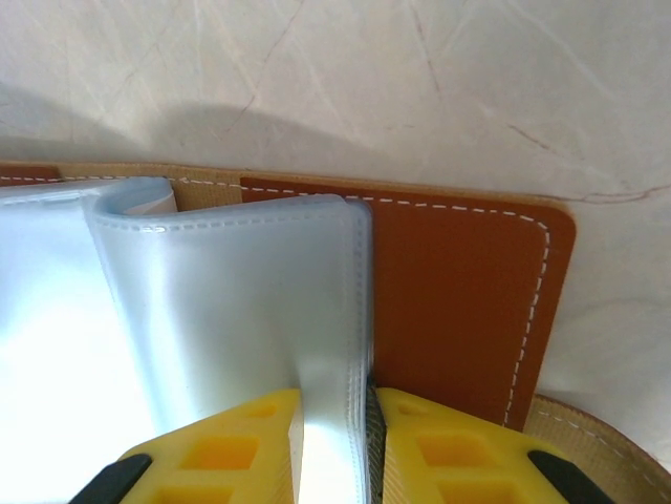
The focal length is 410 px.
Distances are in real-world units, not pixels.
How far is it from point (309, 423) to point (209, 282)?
0.133 ft

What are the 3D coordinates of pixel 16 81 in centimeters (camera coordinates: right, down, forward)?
(-6.9, -3.8, 8.9)

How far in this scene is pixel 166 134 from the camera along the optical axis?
0.272ft

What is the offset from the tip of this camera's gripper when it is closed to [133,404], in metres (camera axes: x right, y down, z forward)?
(-0.055, 0.006, 0.018)

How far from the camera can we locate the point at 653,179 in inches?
2.32

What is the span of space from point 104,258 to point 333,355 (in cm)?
5.2

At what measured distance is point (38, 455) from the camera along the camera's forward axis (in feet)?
0.450

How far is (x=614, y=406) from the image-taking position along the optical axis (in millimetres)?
78

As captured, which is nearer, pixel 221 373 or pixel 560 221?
pixel 560 221

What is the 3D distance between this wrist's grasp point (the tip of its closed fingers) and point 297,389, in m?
0.012

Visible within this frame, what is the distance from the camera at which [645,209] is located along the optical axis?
61mm

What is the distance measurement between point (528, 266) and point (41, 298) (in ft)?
0.364

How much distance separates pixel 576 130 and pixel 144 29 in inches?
2.94

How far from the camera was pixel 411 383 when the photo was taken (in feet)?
0.276

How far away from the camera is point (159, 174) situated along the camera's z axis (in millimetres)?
85

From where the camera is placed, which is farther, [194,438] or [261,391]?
[261,391]

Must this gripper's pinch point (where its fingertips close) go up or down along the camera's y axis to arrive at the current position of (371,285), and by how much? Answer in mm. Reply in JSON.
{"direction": "up", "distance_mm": 29}

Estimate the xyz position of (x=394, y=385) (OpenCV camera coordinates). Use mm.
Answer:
(13, 28, 86)

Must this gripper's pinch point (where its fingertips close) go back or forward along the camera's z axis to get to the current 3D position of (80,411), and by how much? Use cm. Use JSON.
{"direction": "forward", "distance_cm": 2.8}

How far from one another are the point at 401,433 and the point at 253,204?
0.046 meters

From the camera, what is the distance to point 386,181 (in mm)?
72

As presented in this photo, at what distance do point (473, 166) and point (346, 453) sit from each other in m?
0.069

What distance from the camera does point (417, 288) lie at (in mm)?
75

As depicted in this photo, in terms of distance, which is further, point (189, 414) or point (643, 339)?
point (189, 414)

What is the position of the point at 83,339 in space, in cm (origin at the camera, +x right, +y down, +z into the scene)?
(-6.3, 2.2, 10.4)
